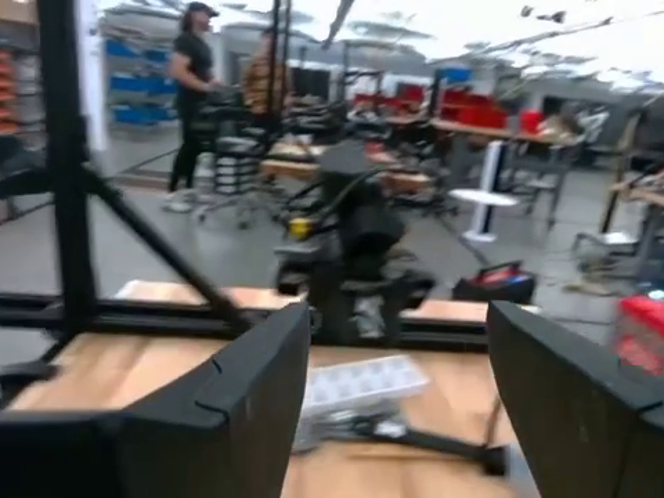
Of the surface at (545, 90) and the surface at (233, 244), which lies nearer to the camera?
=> The surface at (233, 244)
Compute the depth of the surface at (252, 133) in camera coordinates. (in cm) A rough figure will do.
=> 276 centimeters
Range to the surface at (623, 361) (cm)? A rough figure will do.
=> 7 centimeters
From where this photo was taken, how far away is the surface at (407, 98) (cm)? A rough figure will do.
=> 442 centimeters
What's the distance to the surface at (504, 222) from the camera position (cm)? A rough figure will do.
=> 462 centimeters
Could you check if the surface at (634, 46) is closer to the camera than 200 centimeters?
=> No
